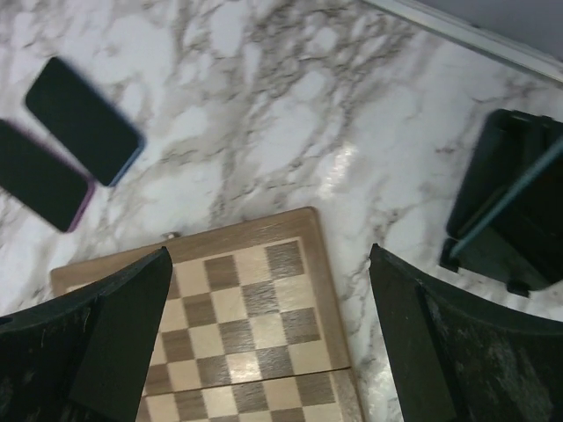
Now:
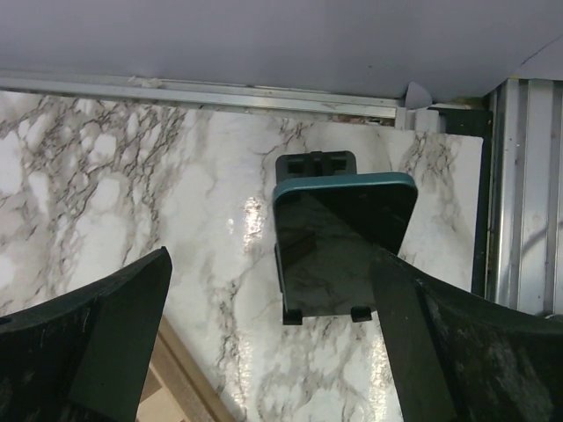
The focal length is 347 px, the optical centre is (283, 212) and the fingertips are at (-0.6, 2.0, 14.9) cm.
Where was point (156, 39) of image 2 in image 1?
out of view
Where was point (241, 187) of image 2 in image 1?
[442, 126]
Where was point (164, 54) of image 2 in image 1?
out of view
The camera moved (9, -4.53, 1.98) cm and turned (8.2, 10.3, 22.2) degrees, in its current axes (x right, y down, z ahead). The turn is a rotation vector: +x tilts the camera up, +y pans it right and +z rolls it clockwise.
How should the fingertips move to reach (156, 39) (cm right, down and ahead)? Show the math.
In image 1: out of view, so can't triangulate
Depth ≈ 27.9 cm
Right of the camera ≈ -10.4 cm
Down from the camera ≈ -14.2 cm
From the fingertips = (right, down, depth) − fingertips = (-10.4, -14.2, 27.9) − (-0.6, 2.0, 14.9) = (-9.8, -16.2, 13.0) cm
Between the fingers? no
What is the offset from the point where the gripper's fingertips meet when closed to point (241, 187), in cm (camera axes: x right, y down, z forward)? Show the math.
In image 1: (442, 126)
Lens distortion: small
With the camera's turn undone = (442, 126) rotated by (-8.2, -10.3, -22.2) degrees = (339, 142)
Shift in x = 339 − 241 = 98 px
Pixels from centre = 339 − 283 = 56 px
Depth = (focal length × move right − pixels from centre × move ahead) ÷ shift = (347 × 9 − 56 × 1.98) ÷ 98 = (3123 − 110.88) ÷ 98 = 3012.12 ÷ 98 = 30.7 cm
Right of the camera = (x − centre x) × depth ÷ focal length = (241 − 283) × 30.7 ÷ 347 = -3.7 cm
Down from the camera = (y − centre y) × depth ÷ focal length = (187 − 212) × 30.7 ÷ 347 = -2.2 cm
From the fingertips = (right, down, depth) − fingertips = (-3.7, -2.2, 30.7) − (-0.6, 2.0, 14.9) = (-3.1, -4.2, 15.8) cm
Between the fingers? no
